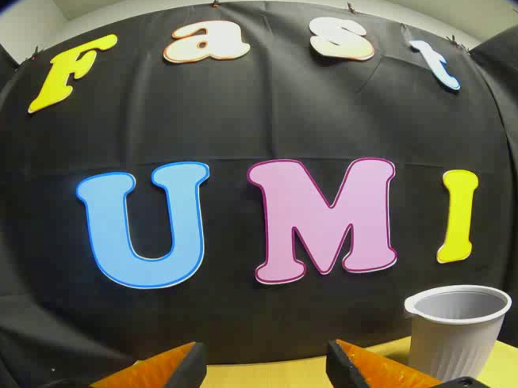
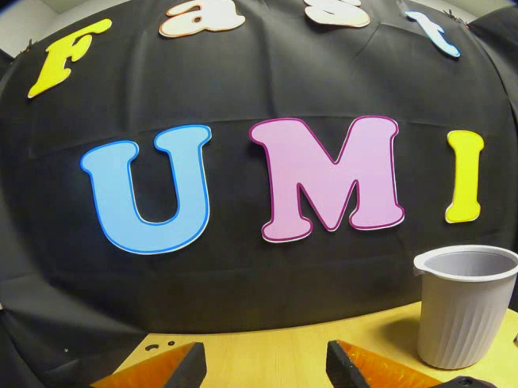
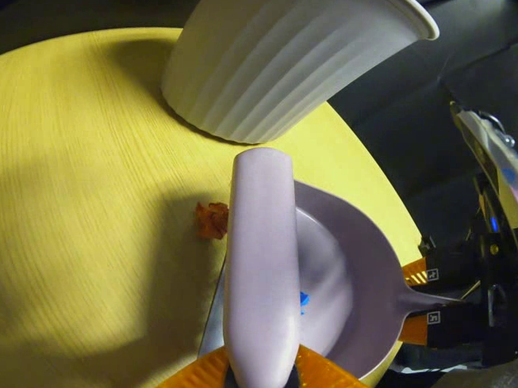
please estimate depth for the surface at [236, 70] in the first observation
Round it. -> approximately 56 centimetres
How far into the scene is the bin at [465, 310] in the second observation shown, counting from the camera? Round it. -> approximately 27 centimetres
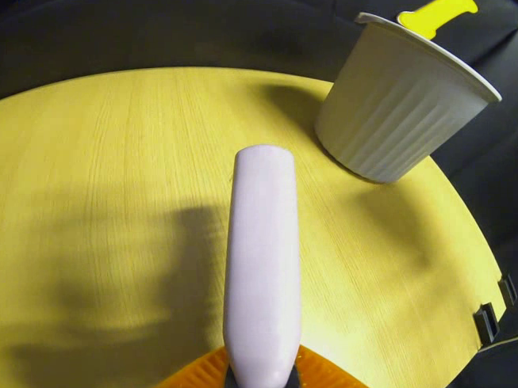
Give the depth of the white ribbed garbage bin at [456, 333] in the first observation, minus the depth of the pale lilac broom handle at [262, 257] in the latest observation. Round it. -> 14 centimetres
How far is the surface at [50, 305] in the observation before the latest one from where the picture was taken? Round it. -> approximately 12 centimetres
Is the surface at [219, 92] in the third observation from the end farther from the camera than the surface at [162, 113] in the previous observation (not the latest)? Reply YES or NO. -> YES
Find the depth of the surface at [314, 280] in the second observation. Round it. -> approximately 55 centimetres
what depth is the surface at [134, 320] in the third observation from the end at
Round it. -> approximately 54 centimetres
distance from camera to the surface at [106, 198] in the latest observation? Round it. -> approximately 23 centimetres
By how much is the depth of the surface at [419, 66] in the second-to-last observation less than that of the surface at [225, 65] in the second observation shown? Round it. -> 12 centimetres
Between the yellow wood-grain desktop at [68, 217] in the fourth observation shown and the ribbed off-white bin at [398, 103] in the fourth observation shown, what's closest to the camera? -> the yellow wood-grain desktop
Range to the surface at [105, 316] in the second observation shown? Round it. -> approximately 53 centimetres
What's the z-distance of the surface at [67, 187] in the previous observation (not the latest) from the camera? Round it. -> approximately 18 centimetres
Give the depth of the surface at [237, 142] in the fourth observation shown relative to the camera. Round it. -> approximately 33 centimetres
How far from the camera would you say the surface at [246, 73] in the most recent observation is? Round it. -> approximately 46 centimetres
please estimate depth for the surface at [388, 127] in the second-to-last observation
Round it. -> approximately 57 centimetres
